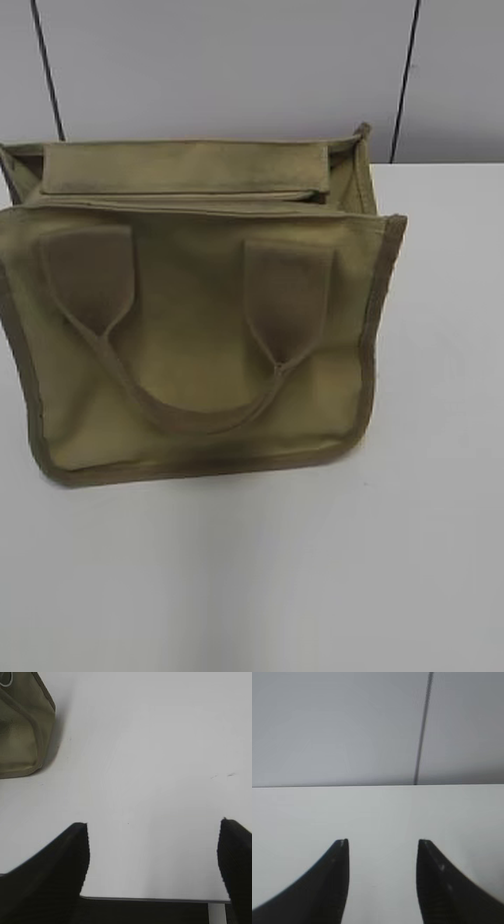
the bag seen at column 14, row 729 side-to-side offset = 19.9 cm left
